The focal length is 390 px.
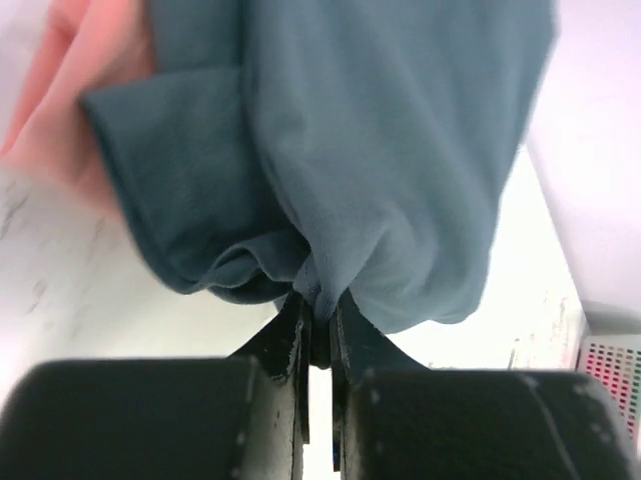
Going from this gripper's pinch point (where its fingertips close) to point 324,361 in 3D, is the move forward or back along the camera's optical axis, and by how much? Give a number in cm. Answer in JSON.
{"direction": "back", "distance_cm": 3.9}

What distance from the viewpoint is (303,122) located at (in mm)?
143

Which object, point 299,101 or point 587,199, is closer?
point 299,101

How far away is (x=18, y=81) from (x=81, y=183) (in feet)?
0.114

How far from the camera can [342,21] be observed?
15.1cm

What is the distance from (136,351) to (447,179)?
0.481ft

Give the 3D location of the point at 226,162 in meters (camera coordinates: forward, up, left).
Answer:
(0.145, 0.029, 0.037)

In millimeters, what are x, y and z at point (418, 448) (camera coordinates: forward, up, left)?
(29, -16, -7)

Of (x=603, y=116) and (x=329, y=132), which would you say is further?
(x=603, y=116)

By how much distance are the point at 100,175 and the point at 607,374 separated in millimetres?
808

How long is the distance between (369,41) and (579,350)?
77.1cm

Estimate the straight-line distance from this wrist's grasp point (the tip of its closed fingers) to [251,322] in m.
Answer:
0.057

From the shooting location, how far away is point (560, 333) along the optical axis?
612mm

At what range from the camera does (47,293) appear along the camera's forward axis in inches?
5.10

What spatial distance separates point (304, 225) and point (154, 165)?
0.182 feet

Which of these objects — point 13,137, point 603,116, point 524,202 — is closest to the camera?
point 13,137

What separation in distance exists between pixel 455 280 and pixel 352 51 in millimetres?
112

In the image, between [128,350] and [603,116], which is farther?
[603,116]

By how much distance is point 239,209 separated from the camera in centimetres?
14.9

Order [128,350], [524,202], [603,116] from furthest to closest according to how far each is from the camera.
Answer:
1. [524,202]
2. [603,116]
3. [128,350]

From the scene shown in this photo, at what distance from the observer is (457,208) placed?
0.581 feet

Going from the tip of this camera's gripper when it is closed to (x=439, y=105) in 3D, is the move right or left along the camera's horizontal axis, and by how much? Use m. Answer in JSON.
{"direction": "right", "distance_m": 0.053}

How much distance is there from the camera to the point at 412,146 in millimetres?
165

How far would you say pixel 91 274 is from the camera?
0.455ft

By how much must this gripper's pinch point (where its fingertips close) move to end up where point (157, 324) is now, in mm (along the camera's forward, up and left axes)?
(8, -15, 66)

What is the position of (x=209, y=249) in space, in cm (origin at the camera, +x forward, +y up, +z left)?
(14.7, -0.3, 4.3)

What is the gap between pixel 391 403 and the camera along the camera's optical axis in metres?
0.032
